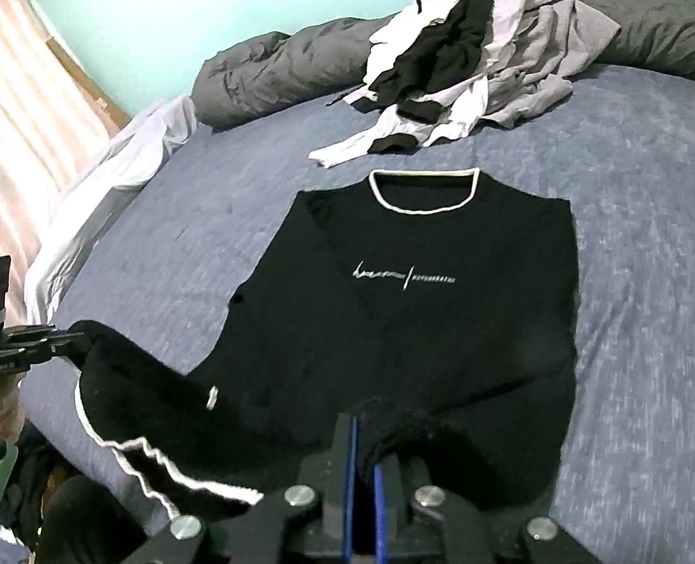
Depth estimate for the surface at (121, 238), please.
941 mm
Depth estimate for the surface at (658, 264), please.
301 mm
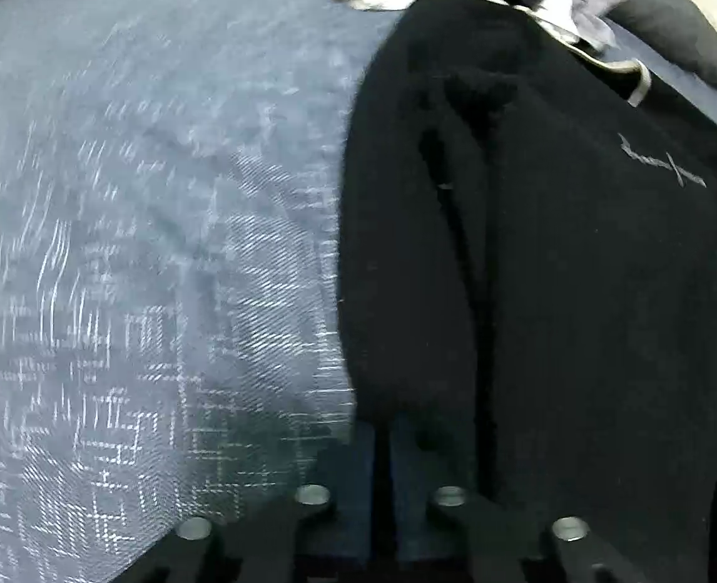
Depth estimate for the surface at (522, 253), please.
138 mm
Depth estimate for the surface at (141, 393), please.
108 mm
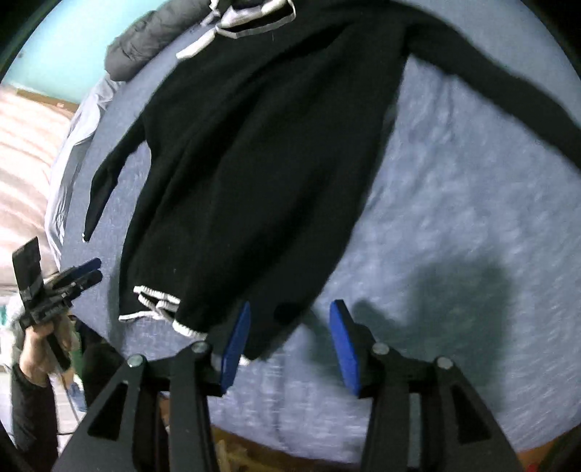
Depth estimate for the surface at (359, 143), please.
157 mm
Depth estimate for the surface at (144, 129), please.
292 mm
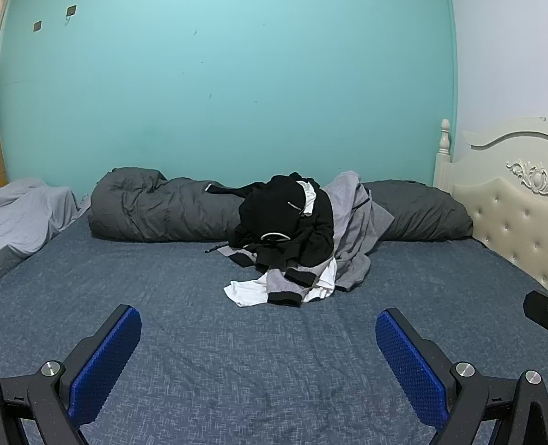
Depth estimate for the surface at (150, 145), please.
1340 mm
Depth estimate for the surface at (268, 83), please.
1304 mm
